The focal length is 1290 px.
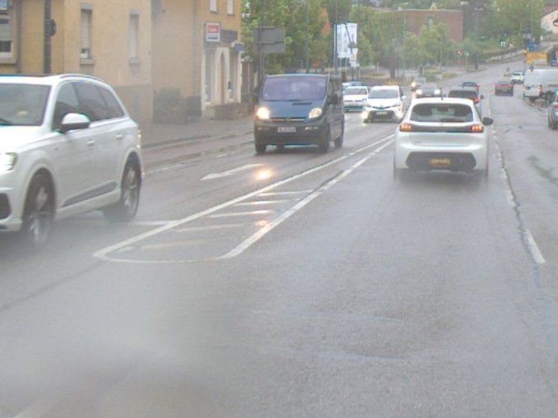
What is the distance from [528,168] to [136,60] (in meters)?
20.7

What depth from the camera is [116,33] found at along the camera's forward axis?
42.6 meters

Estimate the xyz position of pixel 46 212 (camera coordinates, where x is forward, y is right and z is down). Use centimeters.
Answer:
(1303, -225, 2)

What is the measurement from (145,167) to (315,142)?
54.3 feet

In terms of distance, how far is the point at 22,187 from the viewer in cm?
1279

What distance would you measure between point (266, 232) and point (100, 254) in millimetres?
2483

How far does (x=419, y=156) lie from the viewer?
21641 mm

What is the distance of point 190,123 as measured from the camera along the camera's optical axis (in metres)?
52.9

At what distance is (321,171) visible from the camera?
26052 millimetres

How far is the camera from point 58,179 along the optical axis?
43.2 ft

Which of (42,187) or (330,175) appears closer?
(42,187)

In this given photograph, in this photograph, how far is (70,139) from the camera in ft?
45.4

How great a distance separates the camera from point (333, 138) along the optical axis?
33077 mm

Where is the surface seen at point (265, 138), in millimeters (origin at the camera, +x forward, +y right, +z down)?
(32832, -335, -1709)

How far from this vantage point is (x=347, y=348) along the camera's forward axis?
821 centimetres

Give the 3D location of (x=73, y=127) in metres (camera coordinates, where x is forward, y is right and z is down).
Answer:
(14.05, -2.17, -0.84)

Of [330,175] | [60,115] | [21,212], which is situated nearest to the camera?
[21,212]

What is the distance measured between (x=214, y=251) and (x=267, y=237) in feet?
4.11

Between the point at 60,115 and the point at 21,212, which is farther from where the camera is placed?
the point at 60,115

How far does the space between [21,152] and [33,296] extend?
2.86 metres

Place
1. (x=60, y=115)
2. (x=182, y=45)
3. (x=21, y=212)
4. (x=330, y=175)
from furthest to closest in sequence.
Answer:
(x=182, y=45), (x=330, y=175), (x=60, y=115), (x=21, y=212)

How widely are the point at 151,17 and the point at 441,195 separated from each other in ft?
88.9
